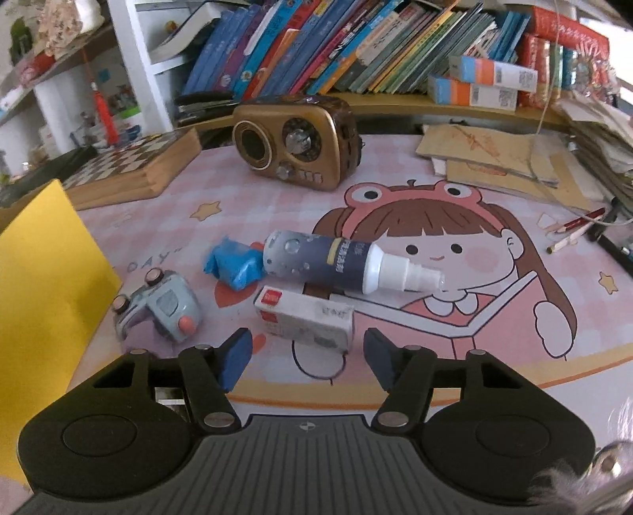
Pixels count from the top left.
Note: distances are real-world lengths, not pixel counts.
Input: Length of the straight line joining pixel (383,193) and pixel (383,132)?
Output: Estimated: 20.2 centimeters.
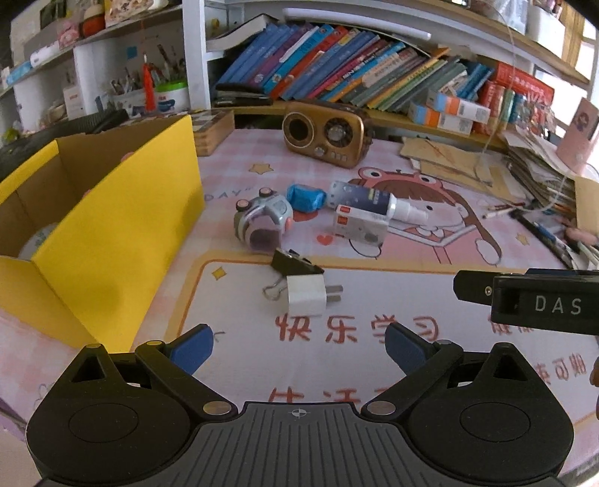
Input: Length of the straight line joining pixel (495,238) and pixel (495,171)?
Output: Estimated: 24.6 centimeters.
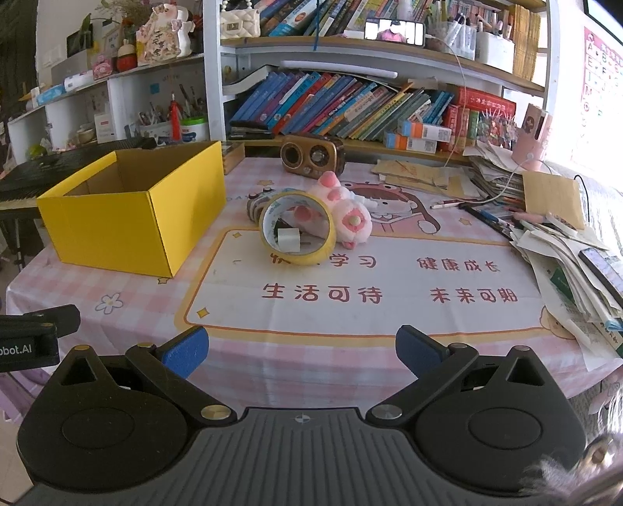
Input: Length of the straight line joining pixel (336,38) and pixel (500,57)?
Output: Estimated: 43.4 centimeters.
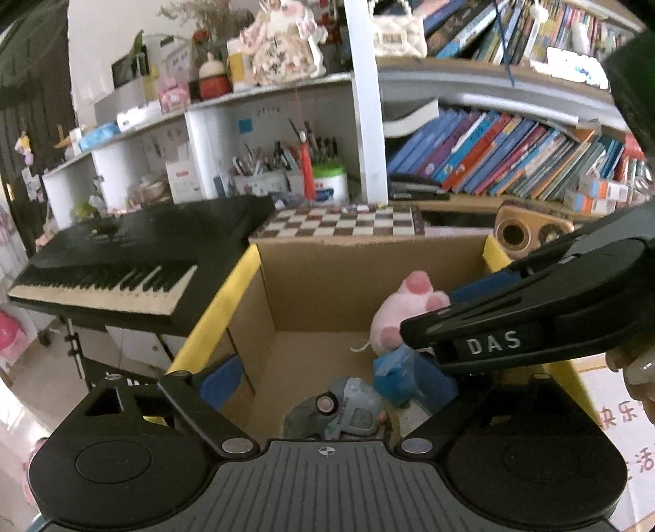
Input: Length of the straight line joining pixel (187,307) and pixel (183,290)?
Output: Estimated: 4.8 centimeters.
